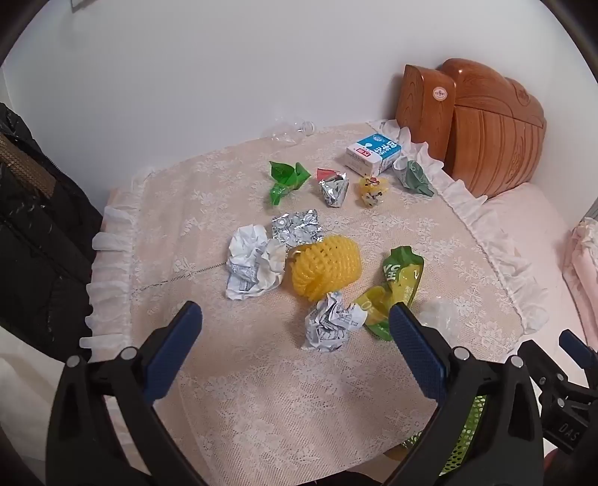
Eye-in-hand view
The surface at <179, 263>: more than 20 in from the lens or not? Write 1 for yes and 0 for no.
0
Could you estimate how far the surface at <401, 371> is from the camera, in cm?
20.9
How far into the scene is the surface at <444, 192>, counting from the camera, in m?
0.368
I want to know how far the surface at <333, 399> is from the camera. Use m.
0.198
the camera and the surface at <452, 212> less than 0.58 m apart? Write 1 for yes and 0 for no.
1
